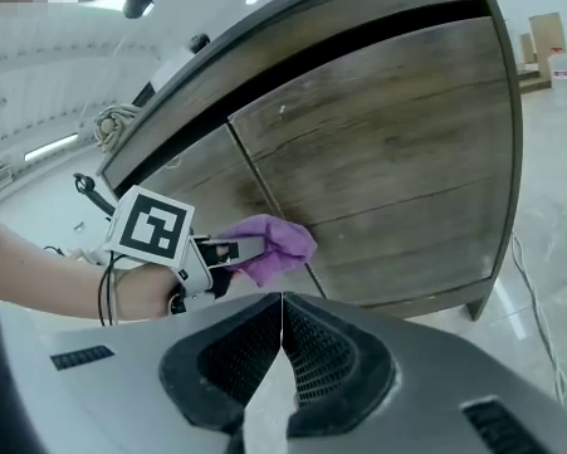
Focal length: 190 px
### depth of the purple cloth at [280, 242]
Roughly 28.6 cm from the viewpoint.

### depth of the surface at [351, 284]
Roughly 36.8 cm from the viewpoint.

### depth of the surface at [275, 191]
Roughly 27.9 cm from the viewpoint.

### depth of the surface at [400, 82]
Roughly 15.4 cm from the viewpoint.

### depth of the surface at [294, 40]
Roughly 14.9 cm from the viewpoint.

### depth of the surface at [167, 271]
Roughly 17.9 cm from the viewpoint.

